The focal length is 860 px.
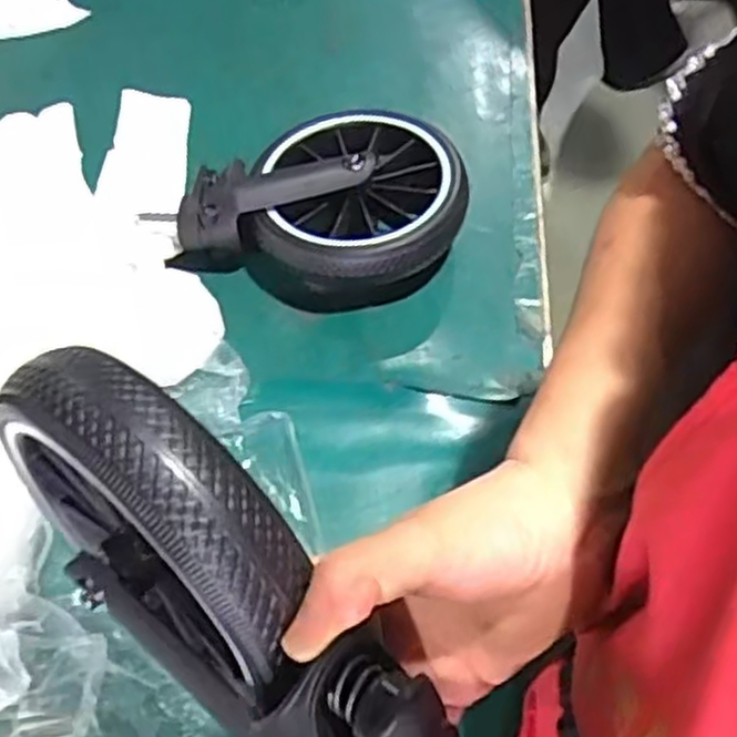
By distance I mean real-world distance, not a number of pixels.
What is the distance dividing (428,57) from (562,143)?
889 mm

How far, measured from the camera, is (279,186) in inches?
24.36

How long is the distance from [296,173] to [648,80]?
1.251 m

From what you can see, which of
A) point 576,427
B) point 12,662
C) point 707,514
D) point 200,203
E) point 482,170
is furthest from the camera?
point 482,170

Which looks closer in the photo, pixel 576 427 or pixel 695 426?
pixel 695 426

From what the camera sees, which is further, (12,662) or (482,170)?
(482,170)

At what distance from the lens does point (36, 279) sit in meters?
0.637

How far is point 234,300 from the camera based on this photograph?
2.093 feet

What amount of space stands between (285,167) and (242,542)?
0.403m

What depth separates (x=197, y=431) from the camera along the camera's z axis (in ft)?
0.942

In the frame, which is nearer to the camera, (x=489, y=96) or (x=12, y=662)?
(x=12, y=662)

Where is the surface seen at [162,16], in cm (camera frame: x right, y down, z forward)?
(-20.1, -34.5, 80.5)

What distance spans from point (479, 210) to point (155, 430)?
0.449 m

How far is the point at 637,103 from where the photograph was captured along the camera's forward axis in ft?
5.453

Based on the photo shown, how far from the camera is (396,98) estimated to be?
0.754 metres

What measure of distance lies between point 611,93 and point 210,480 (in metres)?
1.537

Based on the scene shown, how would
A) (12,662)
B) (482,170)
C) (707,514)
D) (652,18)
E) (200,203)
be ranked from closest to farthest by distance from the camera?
(707,514) < (12,662) < (200,203) < (482,170) < (652,18)

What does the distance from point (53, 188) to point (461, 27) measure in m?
0.394

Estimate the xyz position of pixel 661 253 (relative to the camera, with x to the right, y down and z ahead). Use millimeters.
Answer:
(123, -50, 368)

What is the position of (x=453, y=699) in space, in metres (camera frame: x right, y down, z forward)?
(0.033, 0.129, 0.349)

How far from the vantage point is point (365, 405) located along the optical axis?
23.03 inches

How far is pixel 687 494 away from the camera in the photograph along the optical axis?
0.825 ft

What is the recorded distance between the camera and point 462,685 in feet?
1.146
